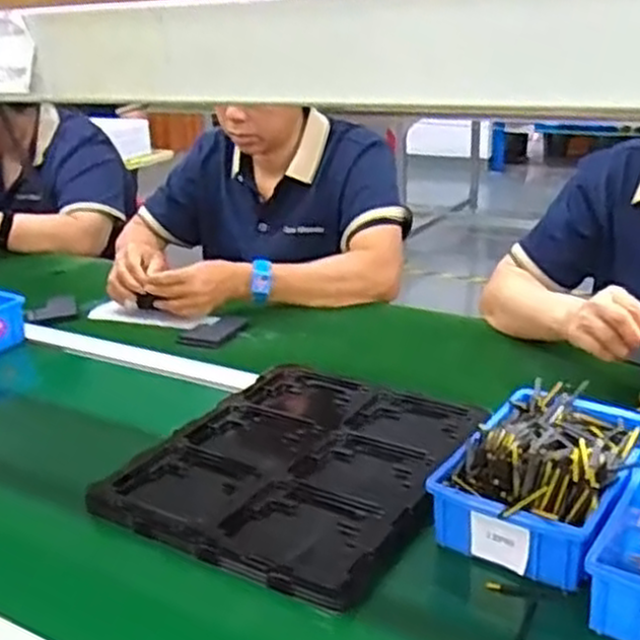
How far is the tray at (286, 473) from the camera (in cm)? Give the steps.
Edges: (89, 486), (366, 596)
True size ≈ 29.3 cm
Apparent size = √((366 − 89)² + (596 − 486)²) = 298 px
Focal length ≈ 790 px
Distance from the camera = focal length × true size ÷ apparent size = 790 × 29.3 ÷ 298 = 77.7 cm
